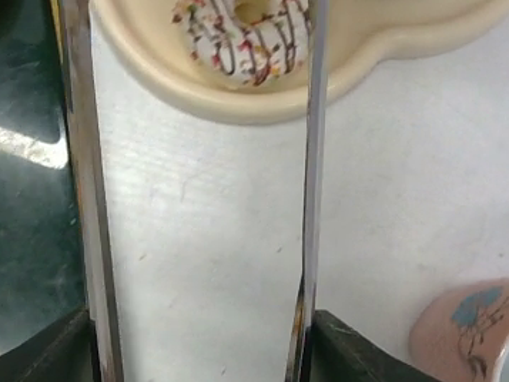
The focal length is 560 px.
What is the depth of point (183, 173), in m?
0.285
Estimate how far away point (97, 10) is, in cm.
27.2
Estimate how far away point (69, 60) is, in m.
0.277
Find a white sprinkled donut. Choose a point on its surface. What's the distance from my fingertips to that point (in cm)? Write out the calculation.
Where the fingertips would meet: pixel (201, 319), depth ≈ 14.9 cm
White sprinkled donut: pixel (241, 7), depth ≈ 25.3 cm
Forward = object depth - fingertip depth = 25.3 - 14.9 = 10.4 cm
Right of the fingertips ≈ 1.6 cm
Down from the fingertips ≈ -12.8 cm
Total distance = √(forward² + right² + down²) = √(10.4² + 1.6² + (-12.8)²) = 16.6 cm
